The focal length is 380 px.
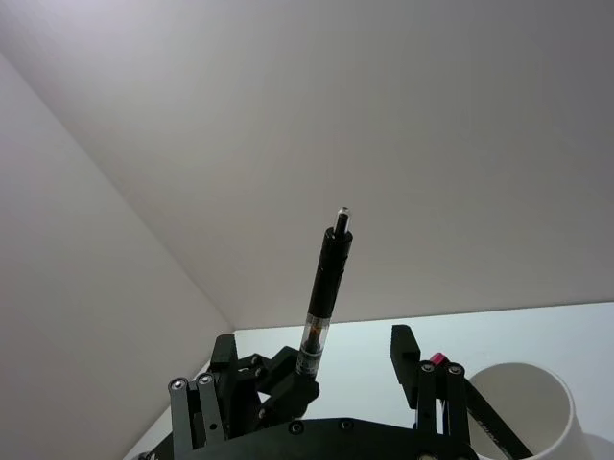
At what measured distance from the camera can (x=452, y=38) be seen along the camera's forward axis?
363 mm

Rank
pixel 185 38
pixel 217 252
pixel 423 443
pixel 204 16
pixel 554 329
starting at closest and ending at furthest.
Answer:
pixel 423 443
pixel 554 329
pixel 204 16
pixel 185 38
pixel 217 252

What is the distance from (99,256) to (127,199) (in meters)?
0.153

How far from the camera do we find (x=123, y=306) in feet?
2.745

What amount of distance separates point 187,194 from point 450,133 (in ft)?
1.720

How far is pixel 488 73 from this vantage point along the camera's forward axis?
0.365 metres

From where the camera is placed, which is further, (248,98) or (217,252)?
(217,252)

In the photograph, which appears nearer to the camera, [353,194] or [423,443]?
[423,443]

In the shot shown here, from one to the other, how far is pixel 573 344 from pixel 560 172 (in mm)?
196

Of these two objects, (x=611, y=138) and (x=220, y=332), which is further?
(x=220, y=332)

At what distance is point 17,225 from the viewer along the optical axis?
73.5 centimetres

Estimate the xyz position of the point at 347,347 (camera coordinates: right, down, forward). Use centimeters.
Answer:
(7.6, 20.8, 67.1)

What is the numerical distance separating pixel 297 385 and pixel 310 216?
43.0 centimetres

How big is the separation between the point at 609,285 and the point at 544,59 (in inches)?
10.67

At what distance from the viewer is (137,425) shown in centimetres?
80.1

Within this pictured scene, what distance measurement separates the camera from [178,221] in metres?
0.843

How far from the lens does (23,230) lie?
739mm

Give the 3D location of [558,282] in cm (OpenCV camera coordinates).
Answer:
(31.2, 6.4, 46.0)

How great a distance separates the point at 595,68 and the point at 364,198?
28.8 centimetres

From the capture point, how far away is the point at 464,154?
1.395ft

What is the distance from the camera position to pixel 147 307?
2.865ft

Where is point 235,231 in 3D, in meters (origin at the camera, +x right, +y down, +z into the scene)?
(-0.138, 0.002, 0.750)

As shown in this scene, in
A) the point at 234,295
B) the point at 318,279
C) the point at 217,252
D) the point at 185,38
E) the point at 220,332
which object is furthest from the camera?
the point at 220,332
